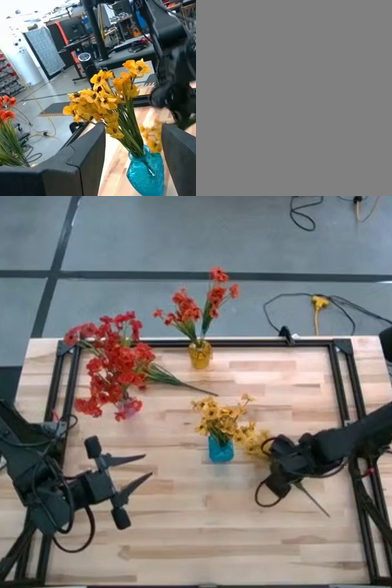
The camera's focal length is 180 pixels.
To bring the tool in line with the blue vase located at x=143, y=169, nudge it right.
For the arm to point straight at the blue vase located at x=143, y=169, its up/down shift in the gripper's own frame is 203 millimetres down.
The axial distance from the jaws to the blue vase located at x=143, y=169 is 196 millimetres.
